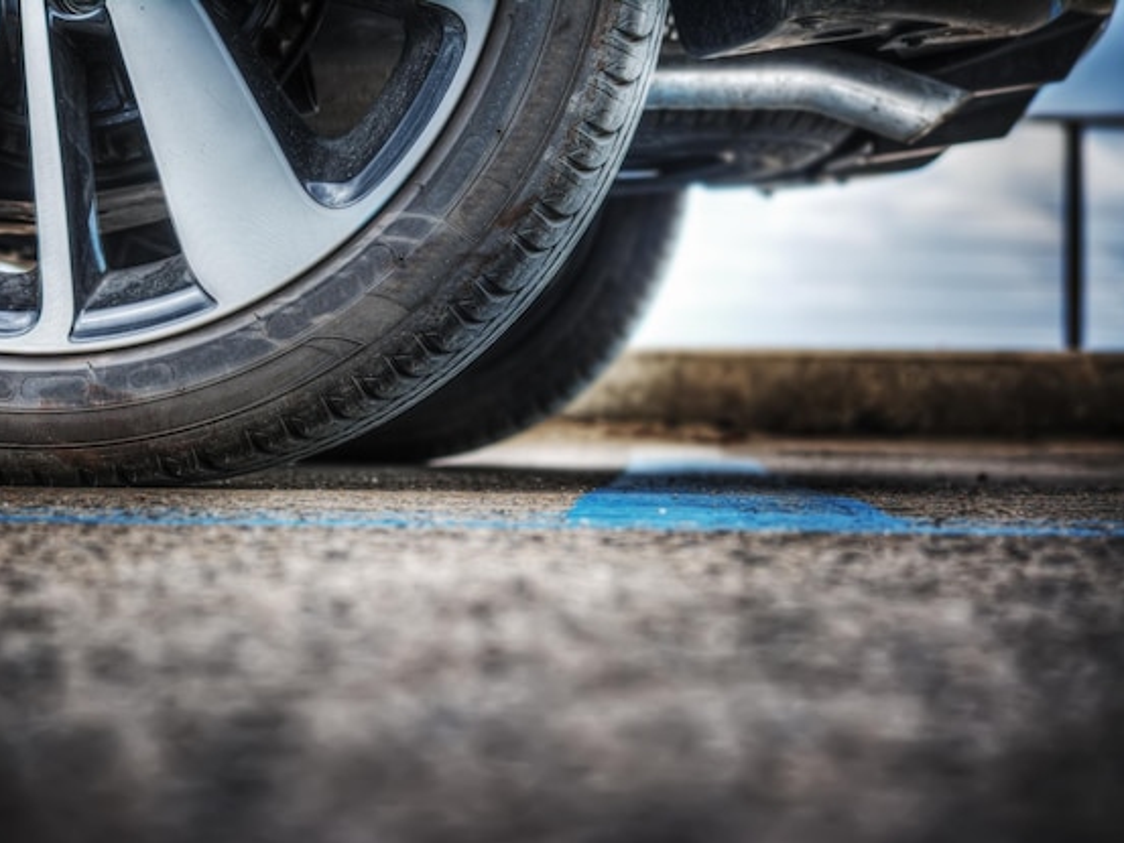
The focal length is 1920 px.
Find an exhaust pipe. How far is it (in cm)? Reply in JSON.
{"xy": [814, 90], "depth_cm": 168.2}
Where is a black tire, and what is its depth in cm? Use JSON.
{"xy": [543, 342], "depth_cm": 201.9}
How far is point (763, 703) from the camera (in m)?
1.037
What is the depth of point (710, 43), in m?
1.550
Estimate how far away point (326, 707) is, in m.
1.031
